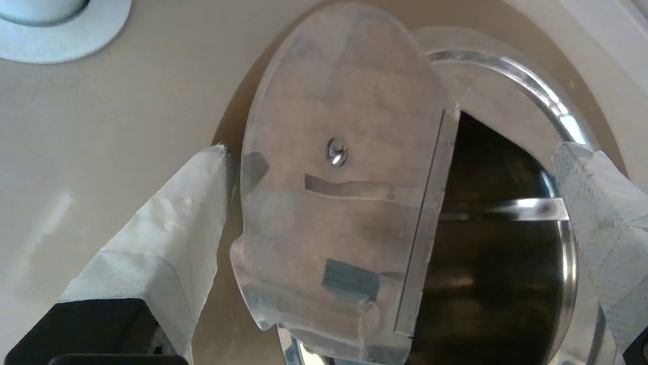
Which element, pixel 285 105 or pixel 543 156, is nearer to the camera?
pixel 285 105

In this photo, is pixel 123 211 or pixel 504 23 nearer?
pixel 123 211

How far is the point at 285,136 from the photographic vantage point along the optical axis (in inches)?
5.31

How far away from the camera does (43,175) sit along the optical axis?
0.146 metres

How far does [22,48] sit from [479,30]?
22.0 cm

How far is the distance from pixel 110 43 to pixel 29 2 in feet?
0.085

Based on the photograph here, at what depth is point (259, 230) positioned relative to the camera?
0.127 meters

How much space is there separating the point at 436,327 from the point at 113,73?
17.7cm

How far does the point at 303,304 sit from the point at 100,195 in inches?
3.16

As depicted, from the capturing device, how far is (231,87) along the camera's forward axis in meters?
0.178

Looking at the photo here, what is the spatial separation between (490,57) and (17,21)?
223 millimetres

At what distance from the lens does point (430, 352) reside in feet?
0.644

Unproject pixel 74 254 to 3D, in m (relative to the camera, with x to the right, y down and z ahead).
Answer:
(-0.083, 0.024, 0.146)

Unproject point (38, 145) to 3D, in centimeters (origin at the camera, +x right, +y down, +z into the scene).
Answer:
(-9.4, -1.2, 14.7)

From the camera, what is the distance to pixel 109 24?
157 mm

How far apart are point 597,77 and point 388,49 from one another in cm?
22.5

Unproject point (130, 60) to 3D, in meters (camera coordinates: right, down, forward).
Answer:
(-0.072, -0.046, 0.162)

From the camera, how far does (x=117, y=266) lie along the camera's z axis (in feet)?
0.272

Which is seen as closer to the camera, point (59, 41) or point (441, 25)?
point (59, 41)

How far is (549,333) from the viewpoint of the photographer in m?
0.236

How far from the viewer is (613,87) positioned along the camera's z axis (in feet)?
1.011
